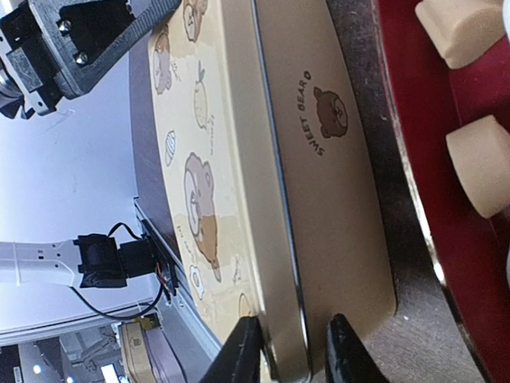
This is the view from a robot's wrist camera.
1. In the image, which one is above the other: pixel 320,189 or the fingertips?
Pixel 320,189
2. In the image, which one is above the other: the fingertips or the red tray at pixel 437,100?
The red tray at pixel 437,100
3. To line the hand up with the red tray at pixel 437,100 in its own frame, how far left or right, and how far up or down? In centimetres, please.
Right 4.2 centimetres; up 7.1 centimetres
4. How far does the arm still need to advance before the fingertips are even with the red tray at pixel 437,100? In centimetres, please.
1.9 centimetres
